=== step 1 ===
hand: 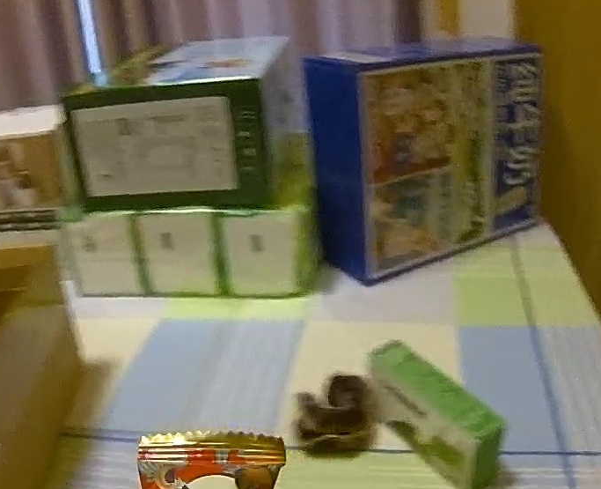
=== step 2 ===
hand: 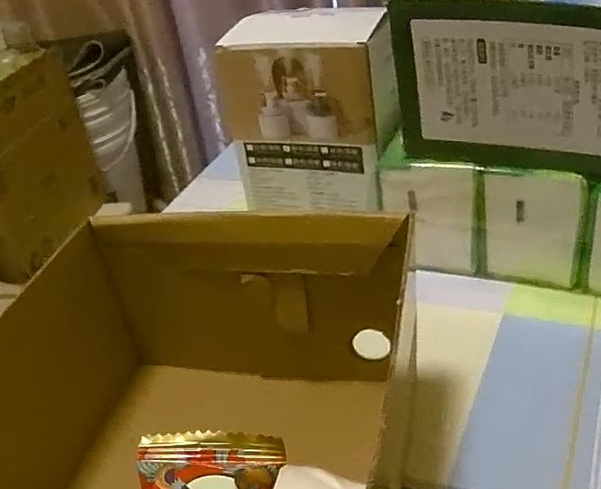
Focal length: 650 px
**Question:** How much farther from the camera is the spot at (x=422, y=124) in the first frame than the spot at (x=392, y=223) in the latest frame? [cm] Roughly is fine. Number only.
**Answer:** 29

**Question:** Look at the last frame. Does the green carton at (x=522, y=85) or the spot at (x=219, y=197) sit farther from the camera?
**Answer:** spot at (x=219, y=197)

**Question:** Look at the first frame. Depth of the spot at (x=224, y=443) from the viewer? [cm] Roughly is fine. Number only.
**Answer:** 15

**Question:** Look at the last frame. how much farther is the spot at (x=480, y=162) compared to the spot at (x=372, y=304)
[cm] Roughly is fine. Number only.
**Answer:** 8

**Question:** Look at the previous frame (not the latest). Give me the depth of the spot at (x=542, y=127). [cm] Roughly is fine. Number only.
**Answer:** 82

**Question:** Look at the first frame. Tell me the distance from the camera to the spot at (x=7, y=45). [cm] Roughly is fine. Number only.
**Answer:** 163

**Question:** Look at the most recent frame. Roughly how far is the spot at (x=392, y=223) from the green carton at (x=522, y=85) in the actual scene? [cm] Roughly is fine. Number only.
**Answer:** 16

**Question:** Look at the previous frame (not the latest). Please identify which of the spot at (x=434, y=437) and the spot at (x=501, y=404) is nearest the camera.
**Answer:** spot at (x=434, y=437)

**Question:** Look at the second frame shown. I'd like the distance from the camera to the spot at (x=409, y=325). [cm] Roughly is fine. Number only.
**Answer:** 33

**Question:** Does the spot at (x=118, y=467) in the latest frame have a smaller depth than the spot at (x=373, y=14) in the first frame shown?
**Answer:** Yes

